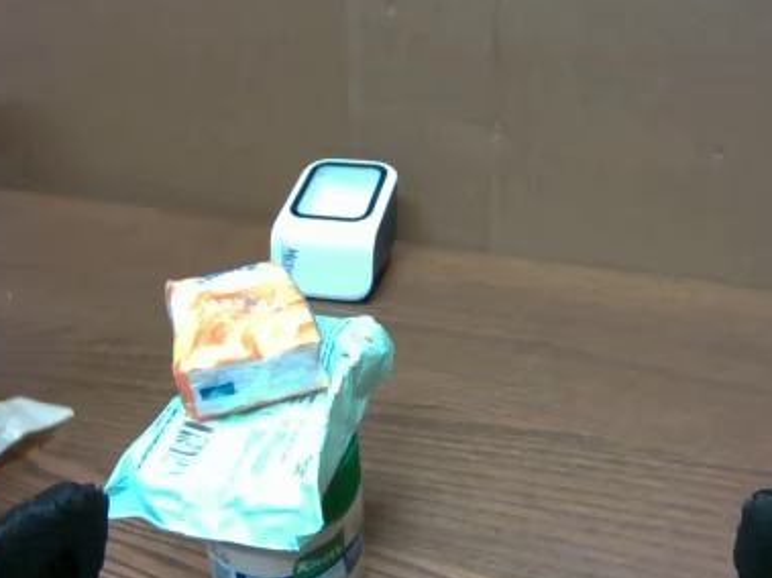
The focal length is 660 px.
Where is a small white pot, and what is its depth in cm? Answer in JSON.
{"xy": [290, 566], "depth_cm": 25.1}
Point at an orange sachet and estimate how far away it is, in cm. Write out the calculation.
Location: (243, 340)
Opposite edges: (173, 353), (315, 324)
Size in pixels = sqrt((315 - 173)**2 + (353 - 324)**2) = 145 px
Physical size ~ 5.2 cm
Distance from the camera = focal length * physical size / size in pixels = 660 * 5.2 / 145 = 23.7 cm
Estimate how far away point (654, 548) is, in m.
0.32
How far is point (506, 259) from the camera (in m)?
0.64
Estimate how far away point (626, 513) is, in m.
0.34
